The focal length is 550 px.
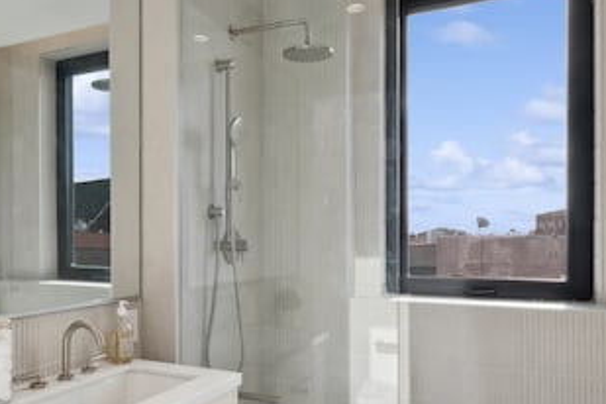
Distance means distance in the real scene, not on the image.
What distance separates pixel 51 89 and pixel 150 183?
50cm

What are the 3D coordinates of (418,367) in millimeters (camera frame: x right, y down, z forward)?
(516, 766, 2534)

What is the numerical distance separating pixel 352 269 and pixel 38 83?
1.19m

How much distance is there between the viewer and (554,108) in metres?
2.68

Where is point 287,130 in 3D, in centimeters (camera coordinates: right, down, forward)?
(-7, -25, 205)

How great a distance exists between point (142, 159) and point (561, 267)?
188cm

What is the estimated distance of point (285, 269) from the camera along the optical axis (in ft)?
6.61

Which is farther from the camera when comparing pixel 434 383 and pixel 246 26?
pixel 434 383

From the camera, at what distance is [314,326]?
6.44ft

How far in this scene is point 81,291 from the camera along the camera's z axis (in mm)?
1807

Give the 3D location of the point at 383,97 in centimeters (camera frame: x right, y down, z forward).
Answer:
(25, -33, 194)

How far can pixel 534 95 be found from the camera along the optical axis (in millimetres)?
2720

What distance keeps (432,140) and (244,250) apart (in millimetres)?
1180

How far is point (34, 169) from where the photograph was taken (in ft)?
5.53

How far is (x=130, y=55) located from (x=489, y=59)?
1.63 m

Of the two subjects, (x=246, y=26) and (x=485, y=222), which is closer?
(x=246, y=26)

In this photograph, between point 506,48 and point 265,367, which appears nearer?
point 265,367

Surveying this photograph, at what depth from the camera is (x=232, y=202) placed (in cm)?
210

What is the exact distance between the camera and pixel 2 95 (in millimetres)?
1555

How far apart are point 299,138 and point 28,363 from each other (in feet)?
3.87

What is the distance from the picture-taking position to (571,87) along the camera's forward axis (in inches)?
105
